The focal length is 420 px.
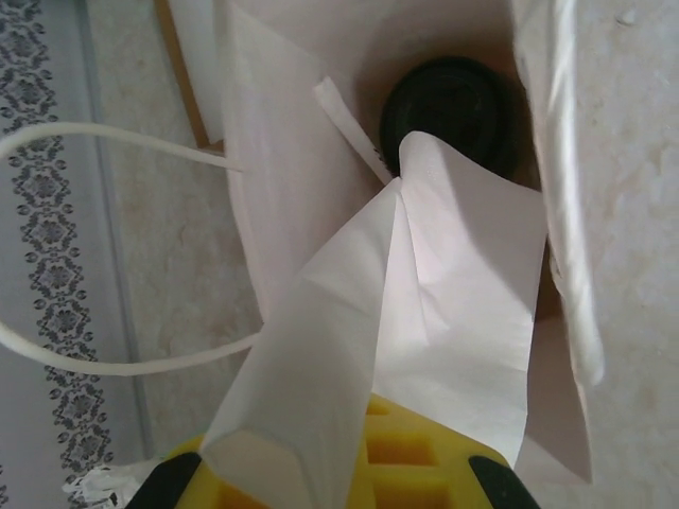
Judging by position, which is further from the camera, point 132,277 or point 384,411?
point 132,277

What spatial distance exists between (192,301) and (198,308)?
0.50 inches

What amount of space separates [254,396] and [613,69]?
39.4cm

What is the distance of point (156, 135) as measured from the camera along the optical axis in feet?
1.763

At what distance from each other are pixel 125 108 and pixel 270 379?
600mm

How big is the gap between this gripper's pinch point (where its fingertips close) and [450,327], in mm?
64

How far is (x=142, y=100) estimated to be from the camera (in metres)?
0.539

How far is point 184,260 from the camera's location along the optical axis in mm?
544

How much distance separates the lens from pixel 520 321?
144 millimetres

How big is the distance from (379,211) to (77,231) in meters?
0.584

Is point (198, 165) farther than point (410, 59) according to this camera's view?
Yes

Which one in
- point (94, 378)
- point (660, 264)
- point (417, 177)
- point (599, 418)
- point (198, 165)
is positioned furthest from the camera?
point (94, 378)

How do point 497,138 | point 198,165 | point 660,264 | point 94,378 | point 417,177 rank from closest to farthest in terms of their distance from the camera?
point 417,177 < point 497,138 < point 660,264 < point 198,165 < point 94,378

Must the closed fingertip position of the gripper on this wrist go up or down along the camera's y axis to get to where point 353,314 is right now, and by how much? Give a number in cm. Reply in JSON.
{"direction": "up", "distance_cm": 2.3}

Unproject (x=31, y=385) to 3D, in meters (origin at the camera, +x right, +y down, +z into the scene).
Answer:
(-0.374, 0.158, 0.513)

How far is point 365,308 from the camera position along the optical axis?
3.35 inches

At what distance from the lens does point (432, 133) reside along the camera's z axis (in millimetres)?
272

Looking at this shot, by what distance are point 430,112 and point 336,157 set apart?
0.224ft

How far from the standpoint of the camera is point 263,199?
200 millimetres

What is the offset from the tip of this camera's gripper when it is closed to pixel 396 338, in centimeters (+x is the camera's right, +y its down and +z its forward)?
(1.8, -1.1, 2.7)

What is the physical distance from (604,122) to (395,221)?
1.003 feet

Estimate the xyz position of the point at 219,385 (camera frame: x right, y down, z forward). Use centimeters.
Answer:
(-14.9, 16.7, 54.7)

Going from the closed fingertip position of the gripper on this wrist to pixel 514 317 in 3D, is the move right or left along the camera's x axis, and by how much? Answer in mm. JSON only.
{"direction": "right", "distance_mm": 63}

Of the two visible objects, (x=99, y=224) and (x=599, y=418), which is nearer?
(x=599, y=418)

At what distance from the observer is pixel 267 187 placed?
0.670ft

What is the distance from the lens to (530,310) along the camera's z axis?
0.147m

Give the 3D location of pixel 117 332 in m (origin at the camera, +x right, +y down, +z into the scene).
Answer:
(-0.322, 0.111, 0.620)
